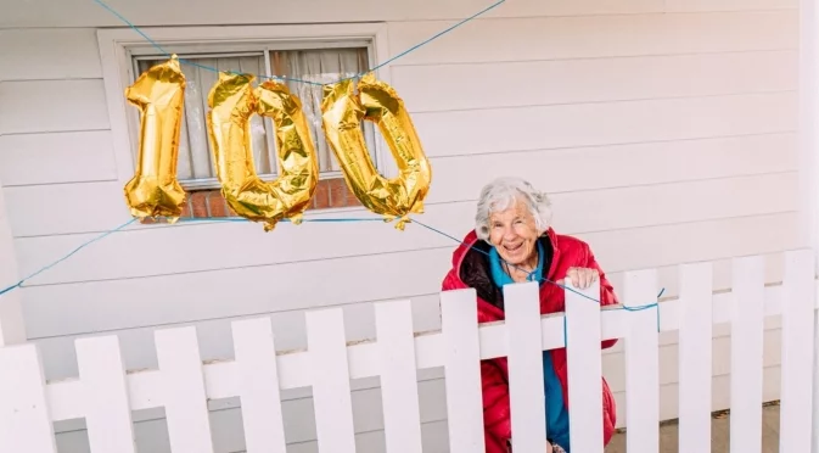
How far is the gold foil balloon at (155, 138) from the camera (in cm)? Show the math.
Endpoints: (173, 54), (173, 222)
Physical span ≈ 30.9 cm
Apparent span = 222 - 54 = 168 px
Focal length ≈ 520 px
Depth = focal length × physical span / apparent span = 520 × 30.9 / 168 = 95.6 cm
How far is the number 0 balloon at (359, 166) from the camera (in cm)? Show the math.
Endpoints: (336, 82), (402, 229)
Physical span ≈ 32.7 cm
Apparent span = √((402 - 336)² + (229 - 82)²) = 161 px
Depth = focal length × physical span / apparent span = 520 × 32.7 / 161 = 105.6 cm
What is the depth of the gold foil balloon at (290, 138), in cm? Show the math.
Endpoints: (239, 73), (271, 230)
Physical span ≈ 31.2 cm
Apparent span = √((271 - 239)² + (230 - 73)²) = 160 px
Depth = focal length × physical span / apparent span = 520 × 31.2 / 160 = 101.4 cm
